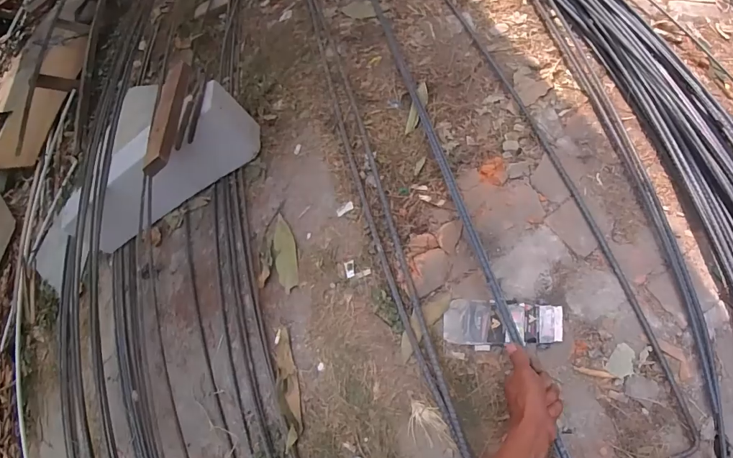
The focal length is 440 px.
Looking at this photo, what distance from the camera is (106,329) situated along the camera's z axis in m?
1.003

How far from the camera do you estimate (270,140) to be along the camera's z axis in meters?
1.000

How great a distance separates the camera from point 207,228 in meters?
0.983

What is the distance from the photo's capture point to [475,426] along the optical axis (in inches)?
23.67

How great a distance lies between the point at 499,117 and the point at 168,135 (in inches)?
25.99

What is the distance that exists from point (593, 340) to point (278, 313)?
0.559 meters

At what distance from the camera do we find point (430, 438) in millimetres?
617

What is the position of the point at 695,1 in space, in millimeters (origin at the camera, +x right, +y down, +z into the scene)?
(749, -624, 773)

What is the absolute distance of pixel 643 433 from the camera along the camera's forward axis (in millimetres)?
487

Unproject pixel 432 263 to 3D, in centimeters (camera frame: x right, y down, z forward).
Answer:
(11.0, 5.8, 73.3)

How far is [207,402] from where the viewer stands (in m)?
0.805

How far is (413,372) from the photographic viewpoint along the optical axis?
671mm

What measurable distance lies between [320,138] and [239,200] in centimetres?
22.4

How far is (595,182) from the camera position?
695 mm

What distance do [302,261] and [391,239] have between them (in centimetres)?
18.7

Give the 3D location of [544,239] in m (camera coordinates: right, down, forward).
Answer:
(0.287, 0.014, 0.676)
